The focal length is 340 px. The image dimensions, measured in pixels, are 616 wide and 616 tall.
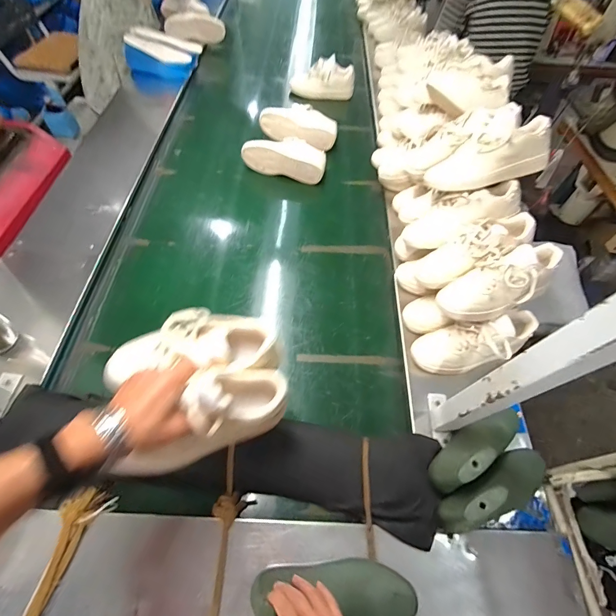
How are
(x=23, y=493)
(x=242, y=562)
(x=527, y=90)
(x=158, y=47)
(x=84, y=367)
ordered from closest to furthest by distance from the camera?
(x=23, y=493) < (x=242, y=562) < (x=84, y=367) < (x=158, y=47) < (x=527, y=90)

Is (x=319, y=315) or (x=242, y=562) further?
(x=319, y=315)

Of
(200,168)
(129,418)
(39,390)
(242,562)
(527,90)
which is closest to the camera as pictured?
(129,418)

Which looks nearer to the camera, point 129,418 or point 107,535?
point 129,418

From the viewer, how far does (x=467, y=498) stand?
1.901 ft

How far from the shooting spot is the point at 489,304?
0.68 metres

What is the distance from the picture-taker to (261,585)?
0.52 meters

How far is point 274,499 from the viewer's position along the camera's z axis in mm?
646

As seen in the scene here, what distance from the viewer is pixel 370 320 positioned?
86.1 cm

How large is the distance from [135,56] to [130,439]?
155.9 centimetres

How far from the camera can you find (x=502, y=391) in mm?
471

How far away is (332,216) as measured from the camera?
3.440 feet

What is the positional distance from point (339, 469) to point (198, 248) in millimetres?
673

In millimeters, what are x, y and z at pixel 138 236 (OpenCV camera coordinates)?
(-475, -200, 954)

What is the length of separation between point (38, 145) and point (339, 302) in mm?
1177

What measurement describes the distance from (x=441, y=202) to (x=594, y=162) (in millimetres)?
950

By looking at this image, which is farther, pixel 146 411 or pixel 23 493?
pixel 146 411

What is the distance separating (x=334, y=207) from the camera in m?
1.07

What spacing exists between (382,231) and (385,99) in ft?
1.98

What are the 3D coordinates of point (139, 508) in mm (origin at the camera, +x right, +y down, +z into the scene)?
(-313, 373, 634)

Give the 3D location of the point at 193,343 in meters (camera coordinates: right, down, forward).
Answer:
(-0.164, 0.051, 0.487)

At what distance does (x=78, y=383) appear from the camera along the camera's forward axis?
0.77m

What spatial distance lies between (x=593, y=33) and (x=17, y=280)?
1.66 metres
